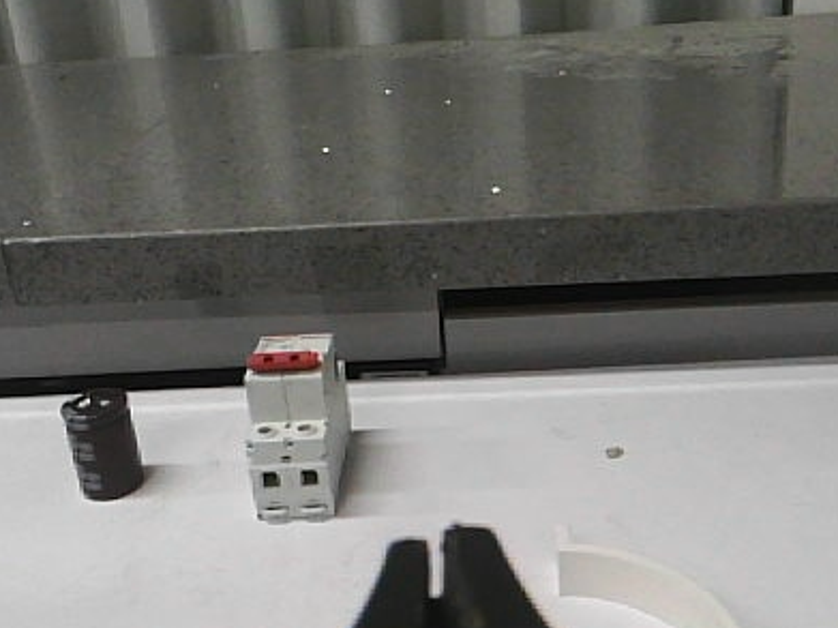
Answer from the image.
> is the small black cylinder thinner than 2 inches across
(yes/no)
Yes.
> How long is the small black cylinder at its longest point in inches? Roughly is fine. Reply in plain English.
Along its longest axis, the small black cylinder measures 2 inches.
